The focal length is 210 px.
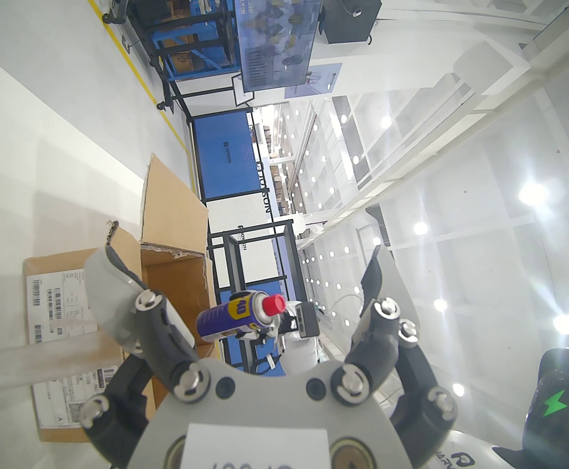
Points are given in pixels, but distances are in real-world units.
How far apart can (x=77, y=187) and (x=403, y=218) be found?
514.6cm

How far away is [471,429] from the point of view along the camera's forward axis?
3830 millimetres

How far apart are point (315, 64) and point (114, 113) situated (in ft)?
9.69

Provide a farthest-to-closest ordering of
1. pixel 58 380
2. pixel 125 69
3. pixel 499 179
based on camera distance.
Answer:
pixel 499 179, pixel 125 69, pixel 58 380

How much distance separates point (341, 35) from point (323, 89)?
0.78 m

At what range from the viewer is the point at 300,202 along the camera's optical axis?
5.29 metres

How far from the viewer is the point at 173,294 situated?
0.54m

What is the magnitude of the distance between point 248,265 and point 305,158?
3.29 meters

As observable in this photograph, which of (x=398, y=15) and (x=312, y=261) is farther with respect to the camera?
(x=312, y=261)

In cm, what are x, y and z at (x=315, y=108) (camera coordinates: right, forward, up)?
(92.1, 436.7, 272.8)

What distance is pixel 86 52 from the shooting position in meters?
1.26

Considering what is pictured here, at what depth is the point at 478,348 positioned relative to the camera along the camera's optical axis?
3.83m

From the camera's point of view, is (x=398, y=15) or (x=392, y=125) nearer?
(x=398, y=15)

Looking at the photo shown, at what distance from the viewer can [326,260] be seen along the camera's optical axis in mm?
5906

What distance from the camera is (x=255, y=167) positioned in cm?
355.5

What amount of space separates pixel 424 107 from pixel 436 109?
22.7 centimetres

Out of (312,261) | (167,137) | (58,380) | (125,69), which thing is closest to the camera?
(58,380)

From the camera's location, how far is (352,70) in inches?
130.82

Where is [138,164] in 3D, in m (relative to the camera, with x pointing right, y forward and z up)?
(-1.153, 1.791, 0.634)

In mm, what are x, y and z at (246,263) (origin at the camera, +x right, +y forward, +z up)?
(-404, 3401, -400)

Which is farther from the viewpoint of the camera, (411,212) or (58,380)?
(411,212)

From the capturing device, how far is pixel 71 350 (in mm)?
220

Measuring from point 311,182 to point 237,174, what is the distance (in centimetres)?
244.5
